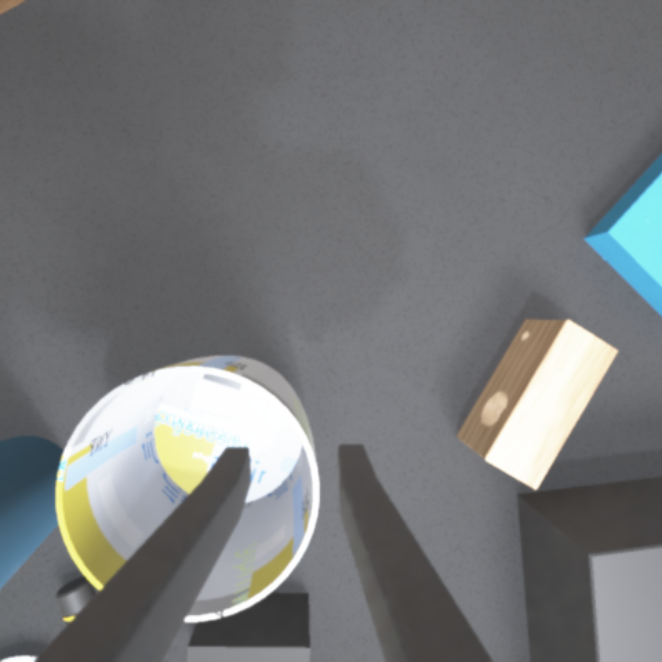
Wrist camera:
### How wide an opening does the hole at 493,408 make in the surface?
approximately 19 millimetres

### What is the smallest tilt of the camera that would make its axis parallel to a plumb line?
approximately 4 deg

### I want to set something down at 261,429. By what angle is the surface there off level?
approximately 0 deg

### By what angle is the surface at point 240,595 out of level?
approximately 90 deg

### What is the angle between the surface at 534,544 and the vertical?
approximately 0 deg

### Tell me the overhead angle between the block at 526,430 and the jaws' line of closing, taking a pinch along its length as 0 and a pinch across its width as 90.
approximately 58 deg

